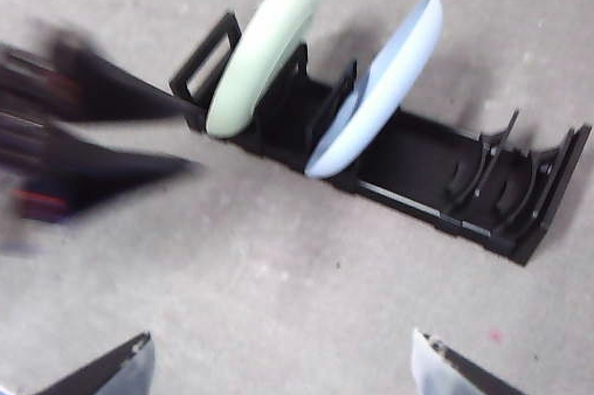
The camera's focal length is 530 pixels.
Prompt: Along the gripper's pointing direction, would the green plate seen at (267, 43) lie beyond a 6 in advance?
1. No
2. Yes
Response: 2

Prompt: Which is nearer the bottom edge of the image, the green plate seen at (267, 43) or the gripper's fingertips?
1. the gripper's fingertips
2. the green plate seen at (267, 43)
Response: 1

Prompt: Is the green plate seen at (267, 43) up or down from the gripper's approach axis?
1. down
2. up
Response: 2

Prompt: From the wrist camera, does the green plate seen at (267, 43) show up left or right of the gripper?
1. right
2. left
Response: 2

